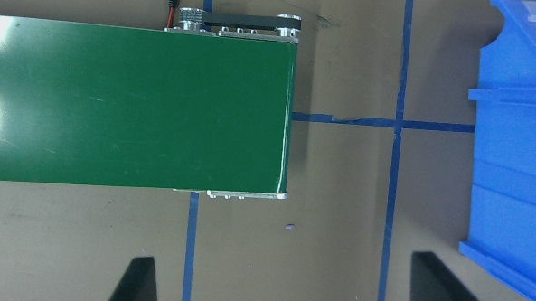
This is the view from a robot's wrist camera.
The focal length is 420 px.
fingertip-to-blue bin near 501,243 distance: 0.417 m
